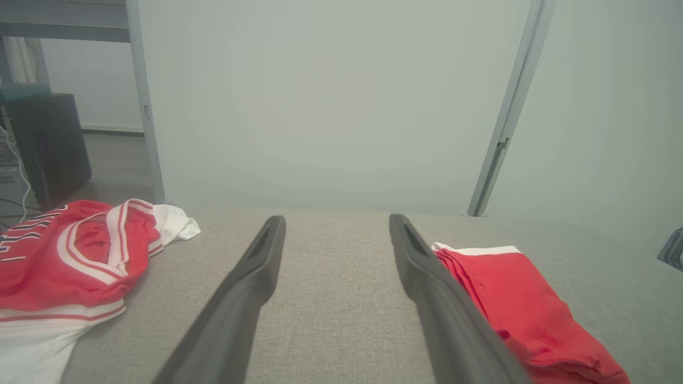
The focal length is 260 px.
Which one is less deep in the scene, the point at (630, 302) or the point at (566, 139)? The point at (630, 302) sits closer.
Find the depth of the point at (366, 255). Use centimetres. 36.1 cm.
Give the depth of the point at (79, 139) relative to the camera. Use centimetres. It's 128.8 cm away.
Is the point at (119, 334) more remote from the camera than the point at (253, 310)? Yes
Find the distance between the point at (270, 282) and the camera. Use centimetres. Roughly 8.0 cm.
